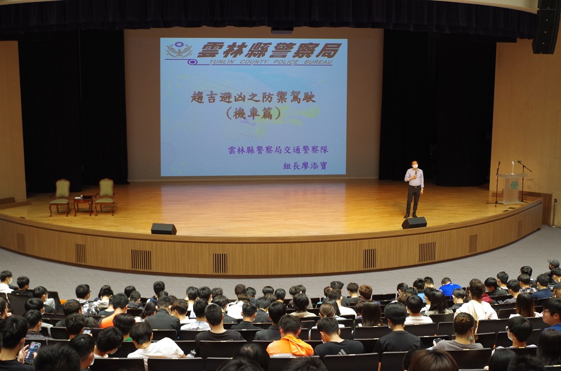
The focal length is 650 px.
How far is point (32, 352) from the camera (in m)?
5.08
